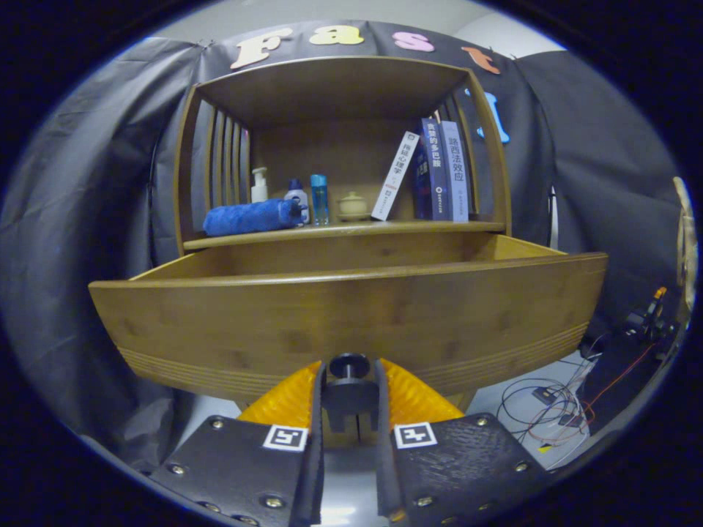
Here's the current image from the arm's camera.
Question: Length of the straight line joining the countertop at 347,228 and the drawer at 347,322? Answer in millimeters. No need to be exact. Reply in plain English.
Answer: roughly 212 millimeters

Question: please estimate depth for the countertop at 347,228
Answer in millimeters. No need to be exact. Reply in plain English.
Answer: The countertop at 347,228 sits about 326 millimeters away.

Question: The surface at 336,277 or the surface at 358,218: which one is farther away from the camera? Reply in plain English.
Answer: The surface at 358,218 is farther.

Question: Would the dark knob at 349,365 be farther from the viewpoint than the surface at 425,189? True or false?
Answer: False

Question: Does the gap between the lens and the surface at 498,223 exceed 820 millimeters? True or false?
Answer: False

Question: Tell me if the drawer at 347,322 is beyond 210 millimeters from the camera. True or false?
Answer: False

Question: Is it the surface at 501,217 or the surface at 203,210 that's closer to the camera? Reply in plain English.
Answer: I'd say the surface at 501,217.

Question: Judge whether the surface at 444,374 lies more than 200 millimeters away from the camera. True or false?
Answer: False

